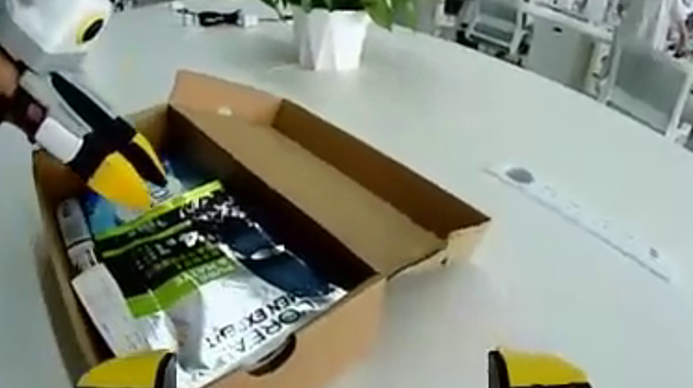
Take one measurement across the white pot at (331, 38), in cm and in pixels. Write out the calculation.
True span ≈ 13.3 cm
Edges: (296, 38), (363, 42)
Apparent span = √((363 - 296)² + (42 - 38)²) = 67 px
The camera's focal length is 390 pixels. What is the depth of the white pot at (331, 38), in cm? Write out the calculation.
Depth = focal length × true span / apparent span = 390 × 13.3 / 67 = 77.4 cm
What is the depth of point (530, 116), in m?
0.66
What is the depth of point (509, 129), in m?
0.60
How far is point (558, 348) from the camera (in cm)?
26.3
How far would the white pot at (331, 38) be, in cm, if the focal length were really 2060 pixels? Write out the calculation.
Depth = focal length × true span / apparent span = 2060 × 13.3 / 67 = 408.9 cm
